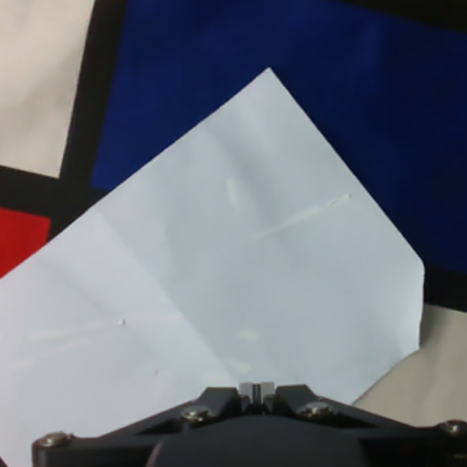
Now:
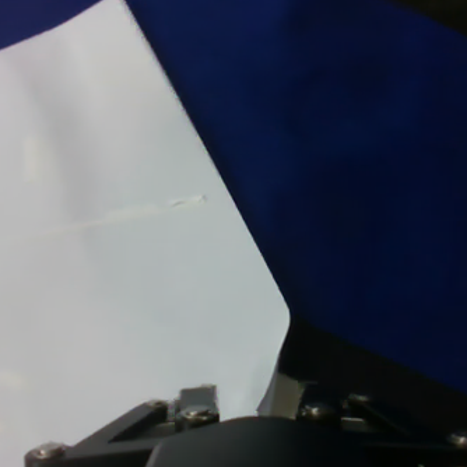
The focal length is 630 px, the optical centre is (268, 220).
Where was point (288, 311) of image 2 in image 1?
[419, 260]
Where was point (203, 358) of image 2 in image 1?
[369, 300]
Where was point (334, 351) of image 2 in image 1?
[454, 280]
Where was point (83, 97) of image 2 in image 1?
[258, 144]
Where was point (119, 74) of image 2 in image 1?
[278, 123]
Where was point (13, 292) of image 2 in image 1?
[241, 280]
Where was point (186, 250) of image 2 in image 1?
[345, 233]
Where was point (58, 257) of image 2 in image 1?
[264, 253]
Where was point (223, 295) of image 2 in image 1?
[374, 257]
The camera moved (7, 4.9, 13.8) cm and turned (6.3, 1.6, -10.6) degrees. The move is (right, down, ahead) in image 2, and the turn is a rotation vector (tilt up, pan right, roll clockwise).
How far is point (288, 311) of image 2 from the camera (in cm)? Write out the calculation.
Same point in image 1: (419, 260)
Lens distortion: small
With the camera's turn undone = (419, 260) rotated by (-6.3, -1.6, 10.6) degrees = (386, 355)
Disparity in x = 386 - 288 = 98 px
Pixels from centre = 386 - 268 = 118 px
Depth = (focal length * move right - pixels from centre * move ahead) / disparity = (630 * 7 - 118 * 13.8) / 98 = (4410 - 1628.4) / 98 = 2781.6 / 98 = 28.4 cm
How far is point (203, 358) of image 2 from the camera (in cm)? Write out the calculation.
Same point in image 1: (369, 300)
Lens distortion: small
With the camera's turn undone = (369, 300) rotated by (-6.3, -1.6, 10.6) degrees = (330, 387)
Disparity in x = 330 - 203 = 127 px
Pixels from centre = 330 - 268 = 62 px
Depth = (focal length * move right - pixels from centre * move ahead) / disparity = (630 * 7 - 62 * 13.8) / 127 = (4410 - 855.6) / 127 = 3554.4 / 127 = 28.0 cm
